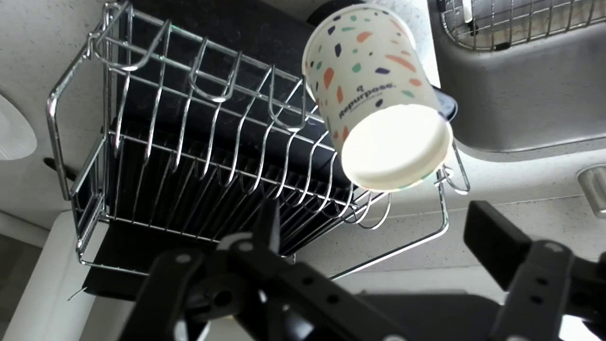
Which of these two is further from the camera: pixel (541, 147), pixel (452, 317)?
pixel (541, 147)
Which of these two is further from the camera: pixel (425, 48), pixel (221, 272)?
pixel (425, 48)
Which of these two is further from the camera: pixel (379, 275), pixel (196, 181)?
pixel (379, 275)
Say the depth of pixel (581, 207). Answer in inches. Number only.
21.1
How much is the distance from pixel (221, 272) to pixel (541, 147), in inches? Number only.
20.8
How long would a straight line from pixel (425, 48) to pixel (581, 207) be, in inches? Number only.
15.7
